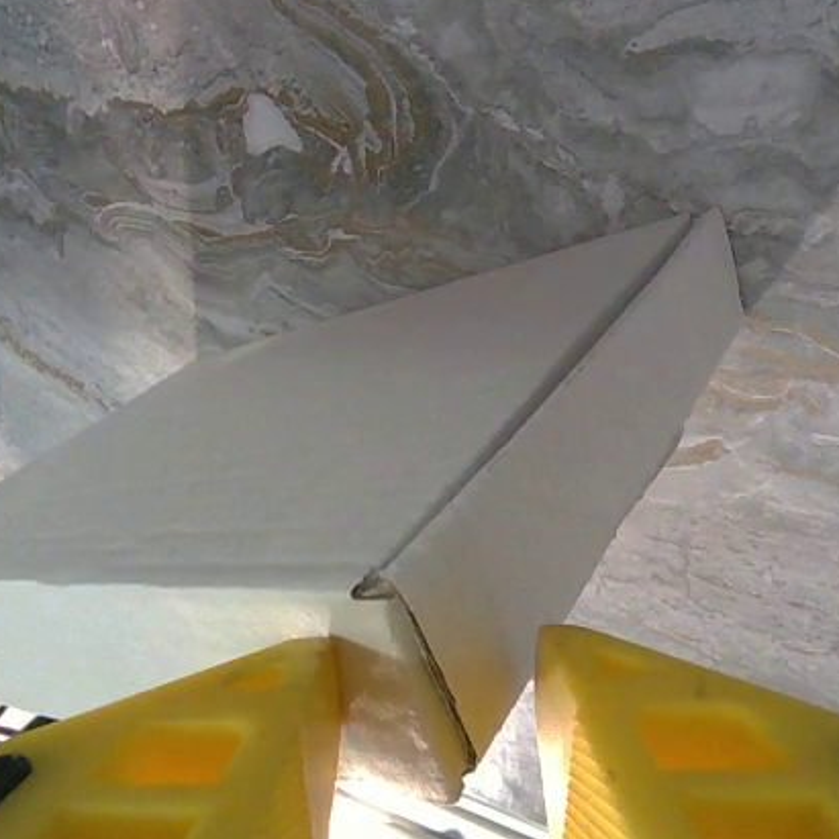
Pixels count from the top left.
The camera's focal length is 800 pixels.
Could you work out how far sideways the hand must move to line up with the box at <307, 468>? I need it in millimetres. Close to 21 mm left.
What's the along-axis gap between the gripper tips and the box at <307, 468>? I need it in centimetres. 3.8 cm along the approach axis.
